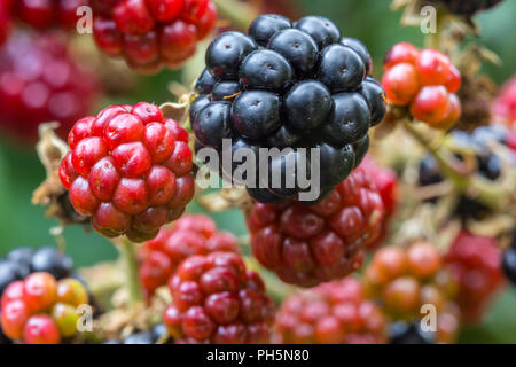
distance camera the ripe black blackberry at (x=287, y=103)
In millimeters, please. 106
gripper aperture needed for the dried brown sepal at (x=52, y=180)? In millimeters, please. 4
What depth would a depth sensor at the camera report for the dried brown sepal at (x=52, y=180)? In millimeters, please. 121
